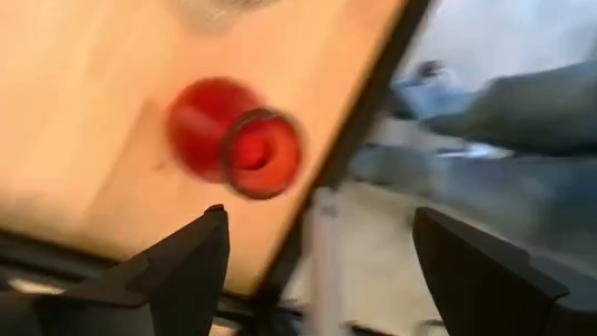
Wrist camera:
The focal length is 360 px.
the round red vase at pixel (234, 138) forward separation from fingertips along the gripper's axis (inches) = 2.7
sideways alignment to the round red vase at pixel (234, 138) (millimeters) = 36 left
